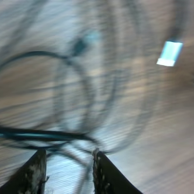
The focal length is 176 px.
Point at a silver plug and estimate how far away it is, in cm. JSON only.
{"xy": [169, 53], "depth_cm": 20.9}
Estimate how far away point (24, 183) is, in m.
0.059
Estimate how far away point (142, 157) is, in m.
0.242
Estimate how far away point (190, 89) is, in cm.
22.7
